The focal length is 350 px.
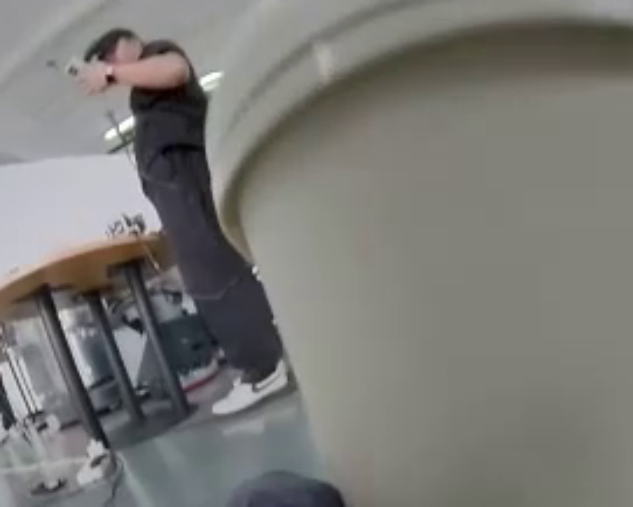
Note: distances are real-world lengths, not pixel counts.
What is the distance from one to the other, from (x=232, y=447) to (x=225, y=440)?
8.7 cm

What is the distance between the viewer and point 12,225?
376.9 cm

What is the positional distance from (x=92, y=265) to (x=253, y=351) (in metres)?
0.725

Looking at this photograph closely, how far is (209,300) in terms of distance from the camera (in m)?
1.202

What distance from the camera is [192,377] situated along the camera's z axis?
2.023m

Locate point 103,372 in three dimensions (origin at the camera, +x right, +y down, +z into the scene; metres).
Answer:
(-1.486, 0.766, 2.080)

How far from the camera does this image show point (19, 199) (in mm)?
3810

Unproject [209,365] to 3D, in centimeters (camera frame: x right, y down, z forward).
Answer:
(-72.2, 73.4, 220.8)

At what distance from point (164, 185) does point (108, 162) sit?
338.5cm

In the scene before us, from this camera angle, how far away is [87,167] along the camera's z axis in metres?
3.874

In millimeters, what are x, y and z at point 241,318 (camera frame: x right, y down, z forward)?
(-263, 225, 1216)

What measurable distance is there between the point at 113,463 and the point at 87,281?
2.763 feet

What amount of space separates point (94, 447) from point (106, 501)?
0.361 meters

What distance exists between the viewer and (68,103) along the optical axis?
6.300m

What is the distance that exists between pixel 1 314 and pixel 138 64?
1.180m

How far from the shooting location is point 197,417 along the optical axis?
1290 mm

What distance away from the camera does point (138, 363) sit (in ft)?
6.423

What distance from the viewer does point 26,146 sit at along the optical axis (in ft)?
18.990
